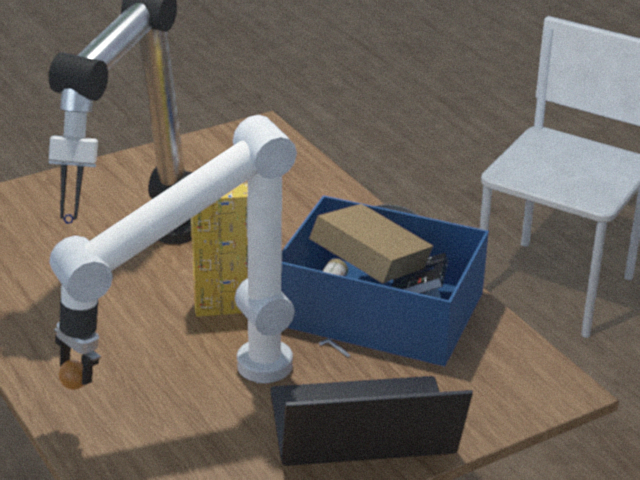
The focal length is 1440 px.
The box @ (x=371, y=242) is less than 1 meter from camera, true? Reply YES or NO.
NO

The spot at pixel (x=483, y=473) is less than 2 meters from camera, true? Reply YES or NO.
NO

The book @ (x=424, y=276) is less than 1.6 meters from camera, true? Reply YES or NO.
NO

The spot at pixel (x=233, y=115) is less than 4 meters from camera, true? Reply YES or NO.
NO

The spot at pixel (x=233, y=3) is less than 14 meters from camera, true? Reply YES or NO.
YES

